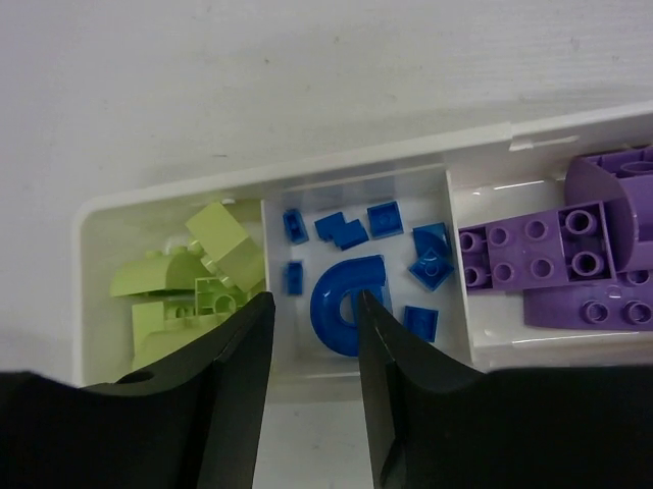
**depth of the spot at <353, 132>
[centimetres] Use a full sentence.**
The distance from the camera to the spot at <353, 132> is 22.7 centimetres.

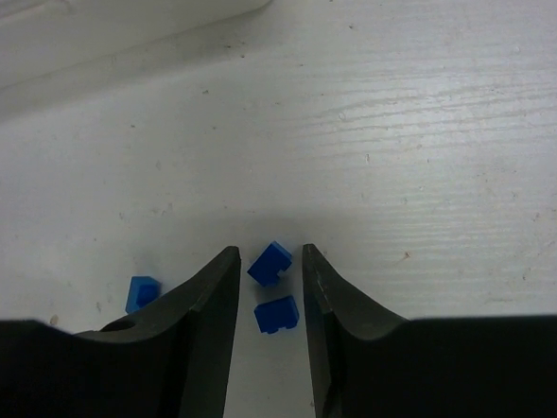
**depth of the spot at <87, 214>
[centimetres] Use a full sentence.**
The distance from the camera to the spot at <87, 214> is 16.8 centimetres.

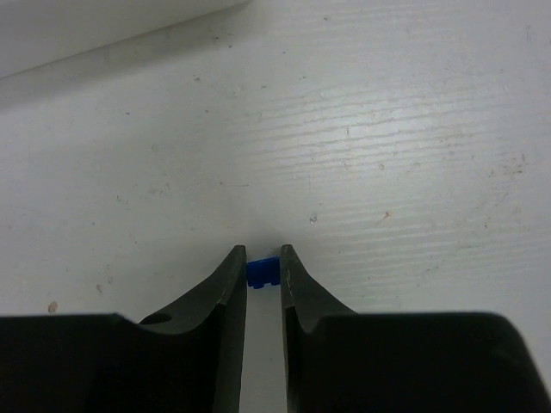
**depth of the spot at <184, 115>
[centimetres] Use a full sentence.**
The distance from the camera to the spot at <184, 115> is 15.5 centimetres.

